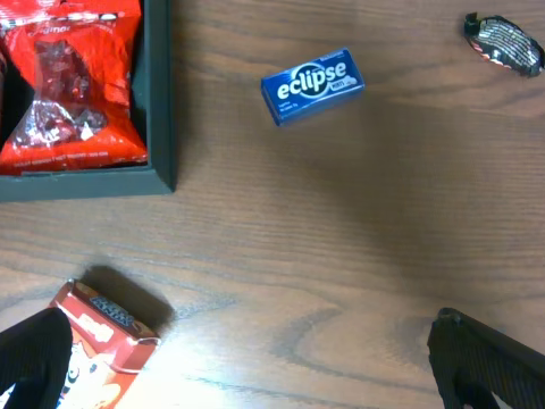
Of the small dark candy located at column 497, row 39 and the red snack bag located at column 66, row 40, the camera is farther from the small dark candy.
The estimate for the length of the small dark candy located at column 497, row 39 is 0.071 meters.
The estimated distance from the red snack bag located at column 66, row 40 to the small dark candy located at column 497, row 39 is 0.348 meters.
